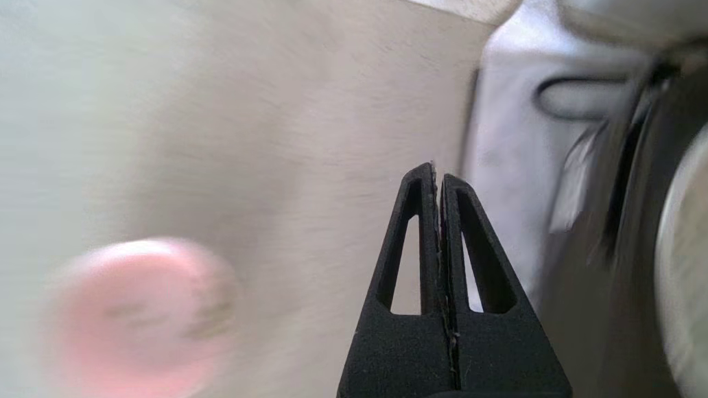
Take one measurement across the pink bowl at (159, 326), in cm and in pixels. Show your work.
Physical span ≈ 13.2 cm
Opposite edges: (50, 323), (227, 329)
Span in pixels = √((227 − 50)² + (329 − 323)²) = 177 px
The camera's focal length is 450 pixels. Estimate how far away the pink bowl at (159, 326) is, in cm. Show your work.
Depth = focal length × physical span / span in pixels = 450 × 13.2 / 177 = 33.6 cm
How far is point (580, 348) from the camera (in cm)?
27.7
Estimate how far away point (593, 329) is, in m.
0.273
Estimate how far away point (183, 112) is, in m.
0.390
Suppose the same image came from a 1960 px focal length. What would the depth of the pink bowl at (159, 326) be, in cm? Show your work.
Depth = focal length × physical span / span in pixels = 1960 × 13.2 / 177 = 146.2 cm
